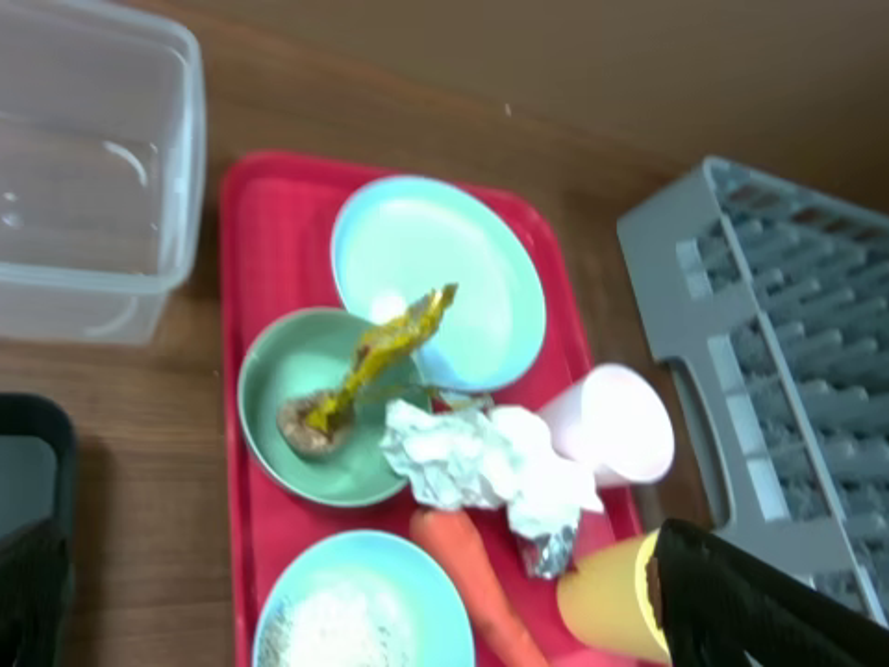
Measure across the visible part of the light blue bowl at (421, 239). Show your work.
True span ≈ 18.8 cm
Edge pixels: (349, 198), (532, 360)
Apparent span = √((532 − 349)² + (360 − 198)²) = 244 px
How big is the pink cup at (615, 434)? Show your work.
True span ≈ 7.3 cm
Edge pixels: (578, 384), (650, 481)
Apparent span = √((650 − 578)² + (481 − 384)²) = 121 px
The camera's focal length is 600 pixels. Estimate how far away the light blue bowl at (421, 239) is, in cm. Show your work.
Distance = focal length × true span / apparent span = 600 × 18.8 / 244 = 46.2 cm
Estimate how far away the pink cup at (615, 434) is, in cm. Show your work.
Distance = focal length × true span / apparent span = 600 × 7.3 / 121 = 36.2 cm
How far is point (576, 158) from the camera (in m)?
0.639
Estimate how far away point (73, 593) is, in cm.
30.1
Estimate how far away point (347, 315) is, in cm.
37.8
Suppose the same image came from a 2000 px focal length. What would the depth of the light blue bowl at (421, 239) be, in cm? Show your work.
Distance = focal length × true span / apparent span = 2000 × 18.8 / 244 = 154.1 cm
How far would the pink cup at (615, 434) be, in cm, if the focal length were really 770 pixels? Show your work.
Distance = focal length × true span / apparent span = 770 × 7.3 / 121 = 46.5 cm
